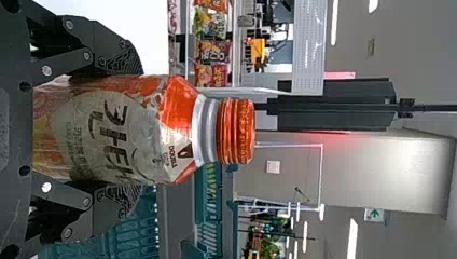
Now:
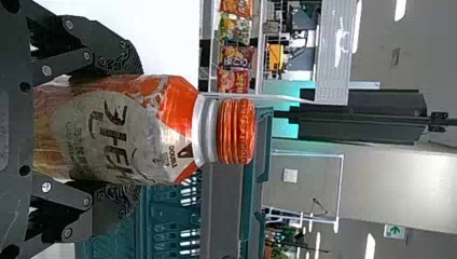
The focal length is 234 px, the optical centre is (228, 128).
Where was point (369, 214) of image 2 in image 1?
[349, 199]
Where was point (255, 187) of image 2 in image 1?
[226, 177]
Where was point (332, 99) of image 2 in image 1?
[308, 90]
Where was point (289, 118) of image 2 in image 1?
[267, 110]
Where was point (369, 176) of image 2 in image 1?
[347, 163]
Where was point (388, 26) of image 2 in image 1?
[363, 17]
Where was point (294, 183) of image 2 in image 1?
[277, 174]
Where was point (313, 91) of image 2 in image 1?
[289, 82]
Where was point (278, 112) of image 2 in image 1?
[257, 105]
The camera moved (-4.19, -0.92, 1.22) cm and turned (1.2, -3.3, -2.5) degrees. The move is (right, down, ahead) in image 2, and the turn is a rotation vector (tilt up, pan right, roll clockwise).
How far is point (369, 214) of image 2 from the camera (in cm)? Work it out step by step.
Match in image 1: (349, 199)
Lens distortion: small
Corrected for the turn = (349, 199) rotated by (-1.2, 3.3, 2.5) degrees = (364, 213)
Disparity in x = 364 - 369 = -5 px, too small to triangulate
Depth by eye ≈ 213.8 cm
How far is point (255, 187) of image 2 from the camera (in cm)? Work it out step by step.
Match in image 1: (226, 177)
Lens distortion: small
Corrected for the turn = (226, 177) rotated by (-1.2, 3.3, 2.5) degrees = (237, 182)
Disparity in x = 237 - 255 = -18 px
Pixels from centre = 237 - 228 = 9 px
Depth = (focal length * move right - pixels from centre * move ahead) / disparity = (234 * (-4.19) - 9 * 1.22) / (-18) = (-980.46 - 10.98) / (-18) = -991.44 / (-18) = 55.1 cm
